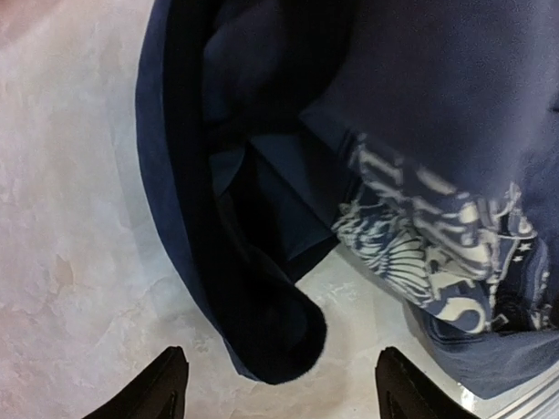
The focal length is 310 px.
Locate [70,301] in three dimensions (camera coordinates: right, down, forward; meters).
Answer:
(-0.133, 0.059, 0.161)

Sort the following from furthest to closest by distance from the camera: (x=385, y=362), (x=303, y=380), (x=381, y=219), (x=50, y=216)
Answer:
1. (x=303, y=380)
2. (x=50, y=216)
3. (x=381, y=219)
4. (x=385, y=362)

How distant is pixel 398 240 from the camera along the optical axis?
0.135 meters

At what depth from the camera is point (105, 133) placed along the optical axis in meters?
0.154

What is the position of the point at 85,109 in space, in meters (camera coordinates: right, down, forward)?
(-0.114, -0.058, 0.151)

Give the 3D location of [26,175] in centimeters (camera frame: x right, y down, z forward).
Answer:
(-16.0, -2.1, 15.1)

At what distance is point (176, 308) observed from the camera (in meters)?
0.167

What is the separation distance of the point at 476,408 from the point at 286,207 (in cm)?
25.2

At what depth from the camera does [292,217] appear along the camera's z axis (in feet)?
0.509

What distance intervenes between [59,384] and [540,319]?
0.347 meters

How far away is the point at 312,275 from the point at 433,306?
0.069m

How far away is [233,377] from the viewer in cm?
17.5

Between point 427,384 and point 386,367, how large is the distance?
0.017m

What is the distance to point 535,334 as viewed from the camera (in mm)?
141

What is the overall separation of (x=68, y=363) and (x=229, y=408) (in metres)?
0.118

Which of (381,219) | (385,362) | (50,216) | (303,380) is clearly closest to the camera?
(385,362)

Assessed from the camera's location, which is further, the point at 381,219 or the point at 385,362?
the point at 381,219

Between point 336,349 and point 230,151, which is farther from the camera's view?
point 336,349

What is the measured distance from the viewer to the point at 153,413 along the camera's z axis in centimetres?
6.4

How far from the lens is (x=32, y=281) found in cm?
15.8

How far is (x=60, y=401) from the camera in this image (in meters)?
0.167

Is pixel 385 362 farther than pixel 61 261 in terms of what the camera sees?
No

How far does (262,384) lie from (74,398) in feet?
0.480
